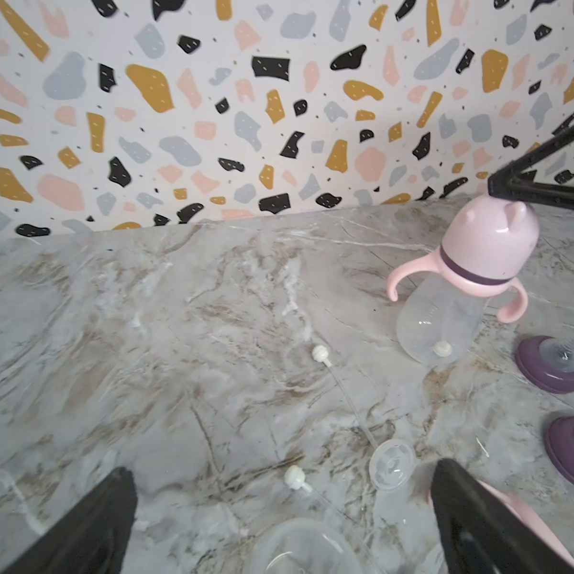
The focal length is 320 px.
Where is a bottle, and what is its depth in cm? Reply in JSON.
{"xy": [479, 258], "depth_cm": 26.2}
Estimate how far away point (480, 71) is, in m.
0.47
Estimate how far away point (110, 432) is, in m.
0.32
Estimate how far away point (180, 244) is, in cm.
51.0
